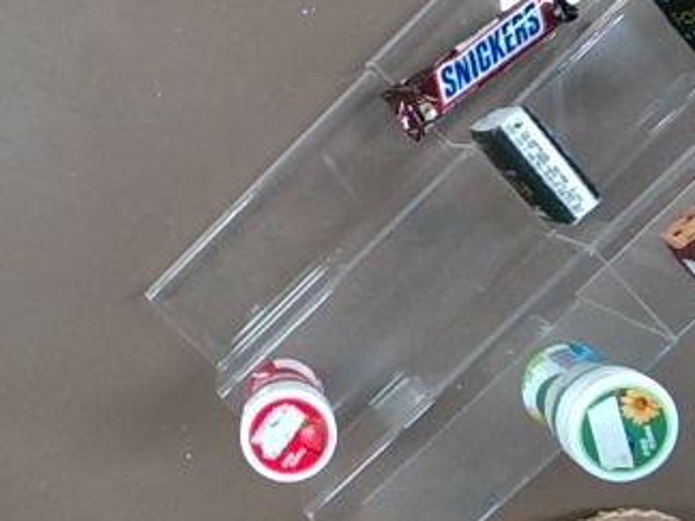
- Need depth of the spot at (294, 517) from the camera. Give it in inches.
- 25.3 inches, roughly.
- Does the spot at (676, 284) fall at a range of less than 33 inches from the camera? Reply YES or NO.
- YES
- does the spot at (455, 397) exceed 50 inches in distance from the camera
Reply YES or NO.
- NO
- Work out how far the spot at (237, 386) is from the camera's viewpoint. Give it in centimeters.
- Roughly 55.4 centimeters.
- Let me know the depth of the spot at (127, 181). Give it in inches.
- The depth is 23.9 inches.
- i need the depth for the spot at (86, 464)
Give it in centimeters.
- The spot at (86, 464) sits about 62.3 centimeters away.
